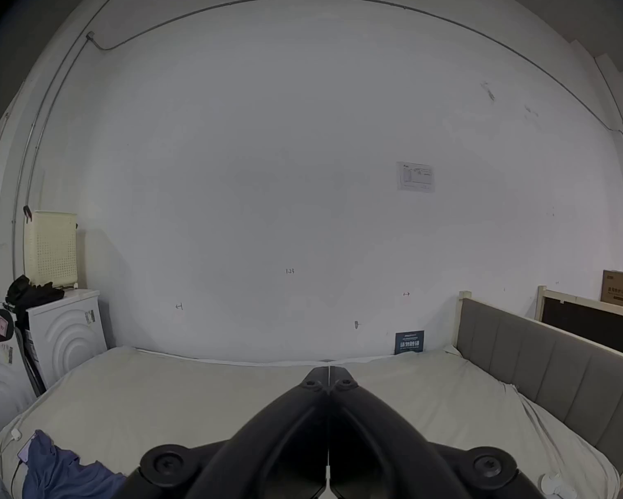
200 centimetres: is the surface at (395, 115) farther than that from the camera? Yes or no? no
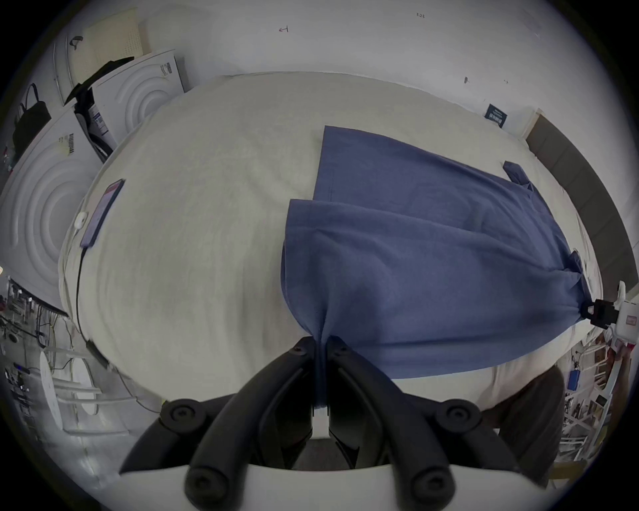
9 centimetres: is the surface at (431, 378) farther than that from the camera? Yes or no? yes
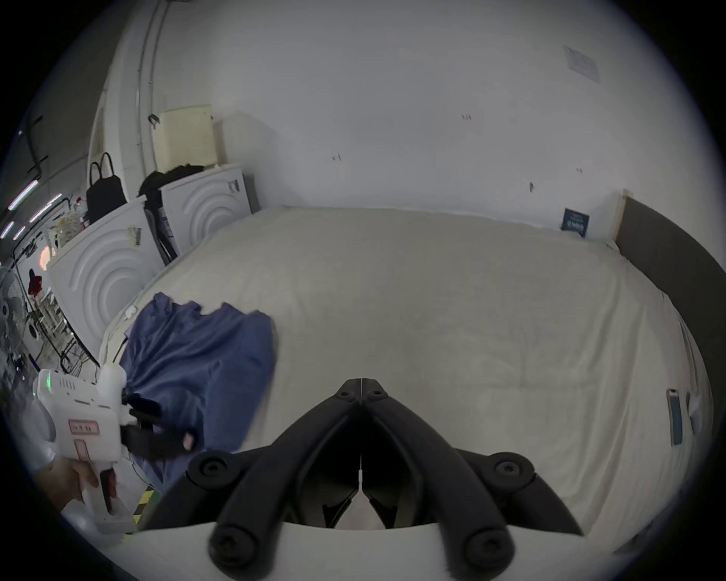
200 centimetres: is the surface at (486, 168) farther than that from the camera? Yes or no? no
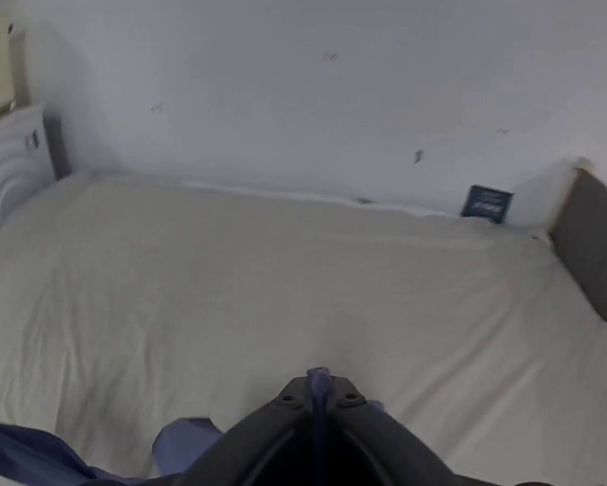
100 centimetres: is the surface at (280, 371) farther than that from the camera? Yes or no? no
